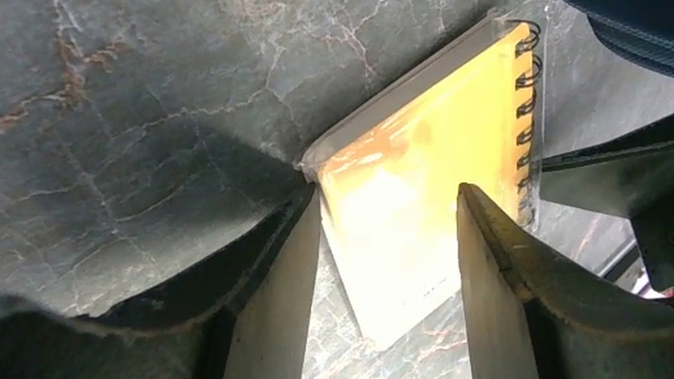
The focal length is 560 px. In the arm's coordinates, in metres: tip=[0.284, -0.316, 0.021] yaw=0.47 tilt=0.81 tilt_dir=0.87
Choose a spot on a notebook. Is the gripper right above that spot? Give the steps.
Notebook: pixel (443, 132)
Where the gripper would land: (367, 185)
Offset right in the image ≈ 0.026 m
Offset up in the image ≈ 0.006 m
Image right, in the arm's axes = (cos(yaw), sin(yaw)) = (cos(0.47), sin(0.47)) = (0.892, 0.453)
Image up, in the arm's axes = (-sin(yaw), cos(yaw)) = (-0.453, 0.892)
Move = offset right × image right + offset up × image up = 0.026 × (0.892, 0.453) + 0.006 × (-0.453, 0.892) = (0.020, 0.017) m
Target = tip + move = (0.284, -0.316) + (0.020, 0.017) = (0.304, -0.299) m
Distance to move = √(0.020² + 0.017²) = 0.026 m
Lined up (within 0.02 m)? 0.026 ≥ 0.02, so no
